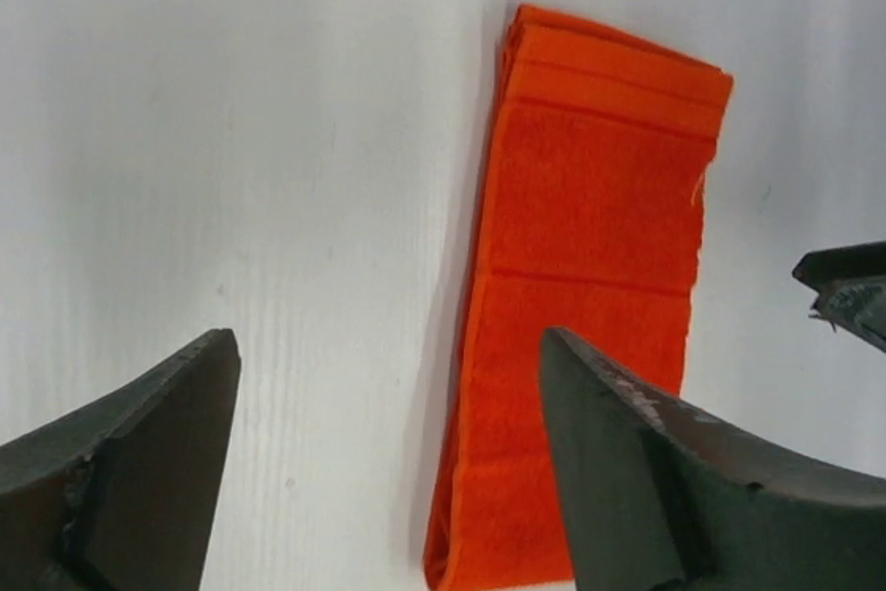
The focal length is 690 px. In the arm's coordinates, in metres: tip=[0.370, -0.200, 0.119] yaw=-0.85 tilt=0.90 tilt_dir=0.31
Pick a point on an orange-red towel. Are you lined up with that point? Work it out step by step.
Orange-red towel: pixel (610, 105)
Going straight down, the gripper lands at: (249, 287)
Offset right in the picture ≈ 0.155 m
Offset up in the picture ≈ 0.072 m
Picture right, in the arm's axes = (cos(yaw), sin(yaw)) = (cos(-0.85), sin(-0.85)) = (0.660, -0.751)
Picture up, in the arm's axes = (-sin(yaw), cos(yaw)) = (0.751, 0.660)
Move = offset right × picture right + offset up × picture up = 0.155 × (0.660, -0.751) + 0.072 × (0.751, 0.660) = (0.156, -0.069) m
Goal = tip + move = (0.370, -0.200) + (0.156, -0.069) = (0.526, -0.269) m
Distance to move = √(0.156² + (-0.069)²) = 0.171 m
Lined up (within 0.02 m)? 0.171 ≥ 0.02, so no
